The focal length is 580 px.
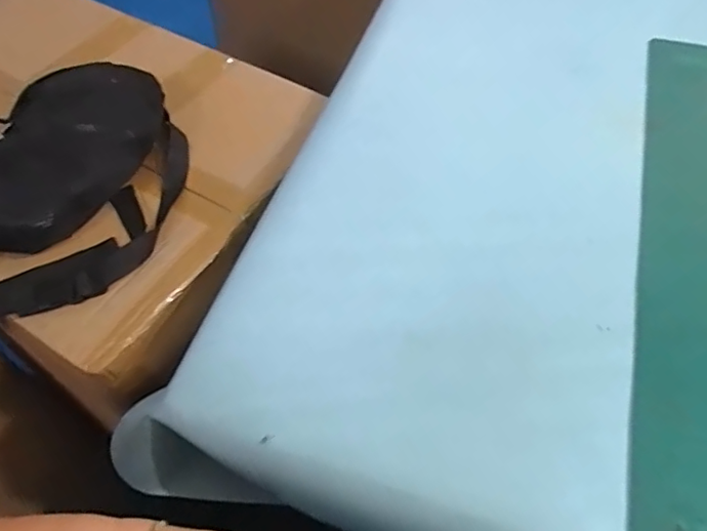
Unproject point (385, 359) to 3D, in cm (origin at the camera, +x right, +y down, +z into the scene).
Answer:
(2.6, 7.5, 46.7)

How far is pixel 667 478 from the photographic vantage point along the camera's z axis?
1.334ft

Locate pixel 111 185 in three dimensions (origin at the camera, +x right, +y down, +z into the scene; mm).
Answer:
(-249, -83, 586)

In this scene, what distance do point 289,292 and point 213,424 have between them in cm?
12.2

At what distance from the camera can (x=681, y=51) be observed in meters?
0.67

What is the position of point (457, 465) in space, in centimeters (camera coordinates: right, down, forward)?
(7.4, 14.2, 41.9)

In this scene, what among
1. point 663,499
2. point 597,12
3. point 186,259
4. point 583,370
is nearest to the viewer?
point 663,499

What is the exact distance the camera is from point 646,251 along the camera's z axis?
52.6 cm

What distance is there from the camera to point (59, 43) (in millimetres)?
759

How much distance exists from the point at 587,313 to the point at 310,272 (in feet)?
0.77

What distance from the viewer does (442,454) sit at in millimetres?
425

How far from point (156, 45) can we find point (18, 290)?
0.39m

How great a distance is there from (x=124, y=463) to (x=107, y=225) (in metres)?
0.24

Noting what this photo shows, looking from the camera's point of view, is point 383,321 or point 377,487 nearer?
point 377,487

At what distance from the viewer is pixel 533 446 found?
42.4 cm

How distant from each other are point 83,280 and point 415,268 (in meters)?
0.31

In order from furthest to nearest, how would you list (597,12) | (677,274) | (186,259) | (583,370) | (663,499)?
(597,12), (186,259), (677,274), (583,370), (663,499)

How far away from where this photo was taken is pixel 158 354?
1.826ft

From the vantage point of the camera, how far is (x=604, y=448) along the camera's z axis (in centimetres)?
41.6

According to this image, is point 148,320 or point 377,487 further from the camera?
point 148,320

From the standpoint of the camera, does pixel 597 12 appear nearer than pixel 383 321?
No

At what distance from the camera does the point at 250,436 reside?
0.43 meters

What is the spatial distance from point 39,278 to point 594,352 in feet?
1.64
